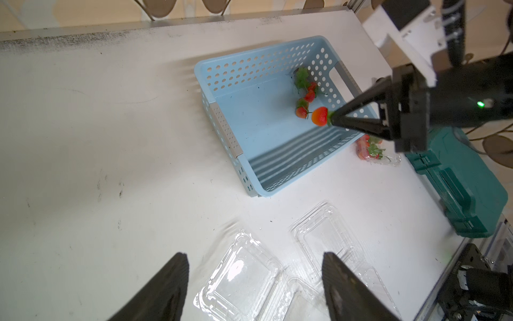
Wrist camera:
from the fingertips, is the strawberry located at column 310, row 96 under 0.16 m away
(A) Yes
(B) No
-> B
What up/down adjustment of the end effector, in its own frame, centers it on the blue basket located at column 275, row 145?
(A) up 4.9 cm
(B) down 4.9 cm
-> B
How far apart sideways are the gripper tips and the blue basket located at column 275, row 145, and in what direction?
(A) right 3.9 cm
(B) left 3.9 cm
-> A
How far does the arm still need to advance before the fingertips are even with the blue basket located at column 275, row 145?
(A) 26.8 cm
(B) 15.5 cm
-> A
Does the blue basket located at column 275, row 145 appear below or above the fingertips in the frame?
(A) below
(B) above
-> B
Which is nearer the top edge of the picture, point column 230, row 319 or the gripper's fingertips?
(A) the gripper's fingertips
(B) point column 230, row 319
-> A
